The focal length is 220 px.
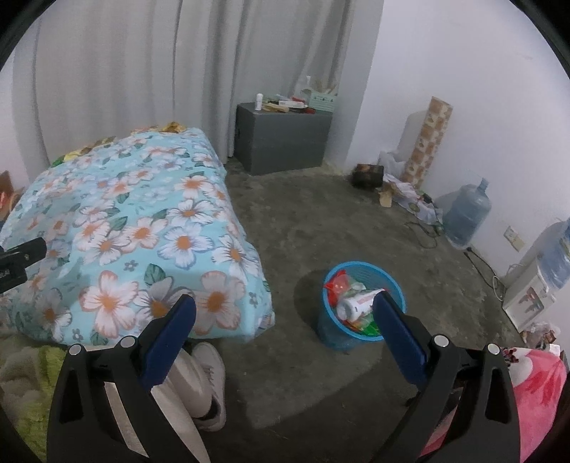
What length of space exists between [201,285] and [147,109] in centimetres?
122.3

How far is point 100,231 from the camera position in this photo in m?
0.22

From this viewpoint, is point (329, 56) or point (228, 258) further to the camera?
point (329, 56)

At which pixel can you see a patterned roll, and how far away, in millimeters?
(429, 141), 1140 millimeters

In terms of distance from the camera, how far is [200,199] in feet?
0.97

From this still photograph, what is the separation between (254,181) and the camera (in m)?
1.28

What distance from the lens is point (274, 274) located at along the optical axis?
32.41 inches

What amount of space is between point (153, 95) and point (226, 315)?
1251 millimetres

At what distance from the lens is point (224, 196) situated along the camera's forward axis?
330 mm

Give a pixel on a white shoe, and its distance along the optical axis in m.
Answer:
(213, 382), 0.448 m

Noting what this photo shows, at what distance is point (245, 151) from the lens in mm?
1279

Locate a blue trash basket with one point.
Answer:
[363,306]

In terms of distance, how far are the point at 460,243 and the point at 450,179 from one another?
1.501ft

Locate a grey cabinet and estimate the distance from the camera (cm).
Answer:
[283, 142], 124.8 cm

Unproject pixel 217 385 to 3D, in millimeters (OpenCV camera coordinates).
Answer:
(-168, 382, 451)

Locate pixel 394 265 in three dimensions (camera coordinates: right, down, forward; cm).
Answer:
(52.7, 13.9, 94.3)

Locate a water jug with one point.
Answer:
(467,210)

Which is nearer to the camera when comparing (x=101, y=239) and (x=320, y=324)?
(x=101, y=239)

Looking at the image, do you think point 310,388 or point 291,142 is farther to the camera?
point 291,142

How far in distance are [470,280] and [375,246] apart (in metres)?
0.69

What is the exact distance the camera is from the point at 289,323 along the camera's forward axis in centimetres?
68.6

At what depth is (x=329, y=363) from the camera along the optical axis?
599 mm
